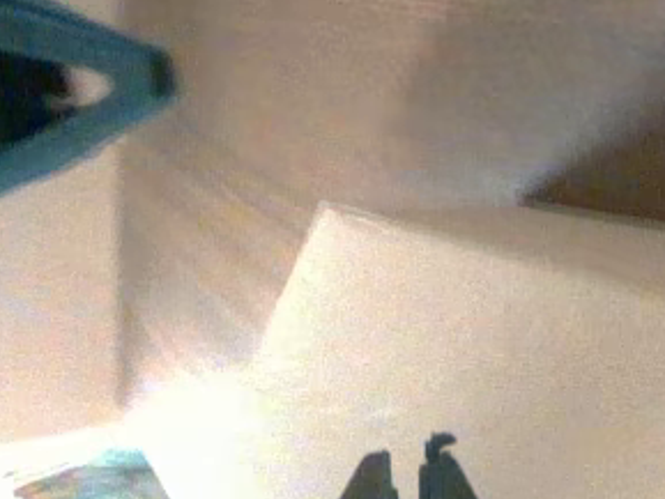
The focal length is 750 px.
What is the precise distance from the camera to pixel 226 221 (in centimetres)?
63.9

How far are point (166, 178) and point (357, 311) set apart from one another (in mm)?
538

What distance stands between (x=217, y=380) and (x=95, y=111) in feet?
1.622

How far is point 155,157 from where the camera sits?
792 millimetres

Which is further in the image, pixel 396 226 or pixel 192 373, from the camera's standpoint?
pixel 192 373

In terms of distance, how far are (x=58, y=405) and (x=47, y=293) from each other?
160 millimetres

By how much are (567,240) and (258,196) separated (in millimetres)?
374

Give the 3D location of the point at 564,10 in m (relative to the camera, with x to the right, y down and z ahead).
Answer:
(0.097, -0.100, 0.298)

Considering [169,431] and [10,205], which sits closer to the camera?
[169,431]

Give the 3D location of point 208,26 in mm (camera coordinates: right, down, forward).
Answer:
(-103, -188, 633)

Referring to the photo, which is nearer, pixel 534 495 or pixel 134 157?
pixel 534 495

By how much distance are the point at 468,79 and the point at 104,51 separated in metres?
0.191

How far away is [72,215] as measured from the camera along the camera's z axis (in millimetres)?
927

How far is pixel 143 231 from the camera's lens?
2.785 ft

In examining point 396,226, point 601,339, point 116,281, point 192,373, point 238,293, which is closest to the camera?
point 601,339

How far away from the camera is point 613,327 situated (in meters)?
0.170

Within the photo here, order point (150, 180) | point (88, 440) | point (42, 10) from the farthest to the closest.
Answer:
1. point (88, 440)
2. point (150, 180)
3. point (42, 10)

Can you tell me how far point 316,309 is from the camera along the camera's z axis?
0.279 meters

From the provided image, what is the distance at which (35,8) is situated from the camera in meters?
0.222

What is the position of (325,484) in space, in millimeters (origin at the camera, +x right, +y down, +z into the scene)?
(-2, 77, 252)

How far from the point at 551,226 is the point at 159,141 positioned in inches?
22.53

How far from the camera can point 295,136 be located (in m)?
0.516

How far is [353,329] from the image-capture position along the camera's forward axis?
25.8 cm
